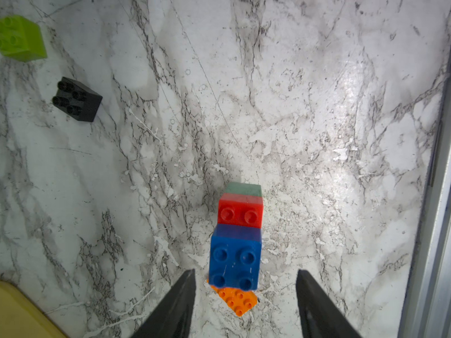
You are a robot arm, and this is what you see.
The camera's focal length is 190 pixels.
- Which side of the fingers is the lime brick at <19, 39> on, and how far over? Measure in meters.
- 0.22 meters left, roughly.
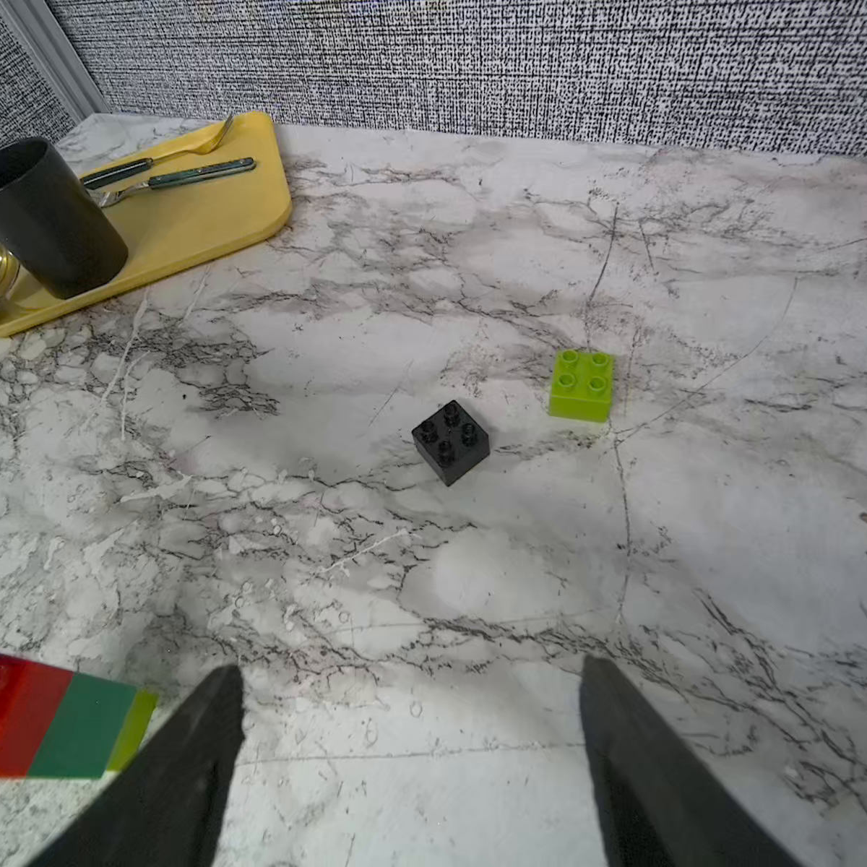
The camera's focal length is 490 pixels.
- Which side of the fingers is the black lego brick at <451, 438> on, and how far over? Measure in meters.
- 0.02 meters right, roughly.
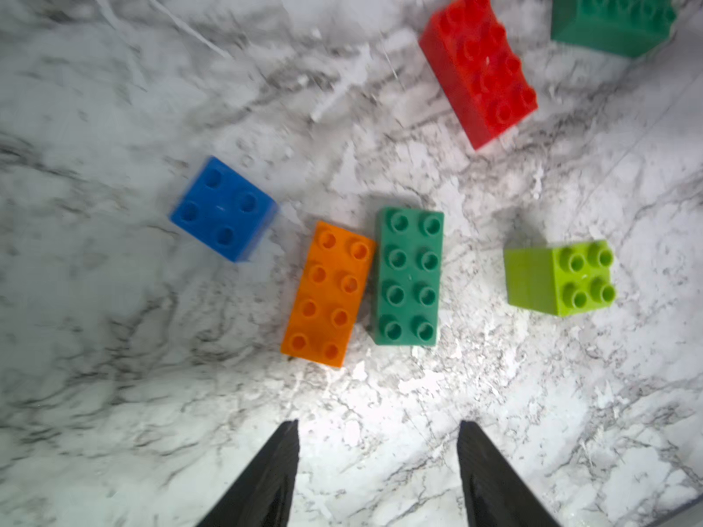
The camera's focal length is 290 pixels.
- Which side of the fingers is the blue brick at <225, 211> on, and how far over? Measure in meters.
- 0.06 meters left, roughly.
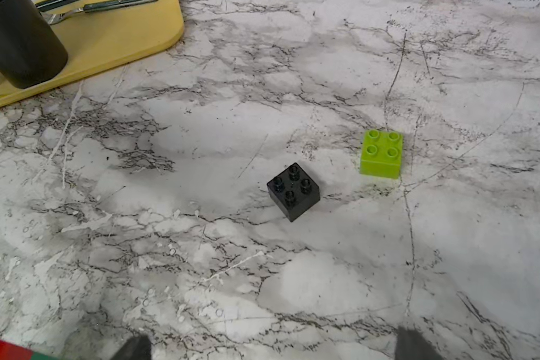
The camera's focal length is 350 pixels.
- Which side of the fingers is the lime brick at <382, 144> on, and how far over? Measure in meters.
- 0.09 meters right, roughly.
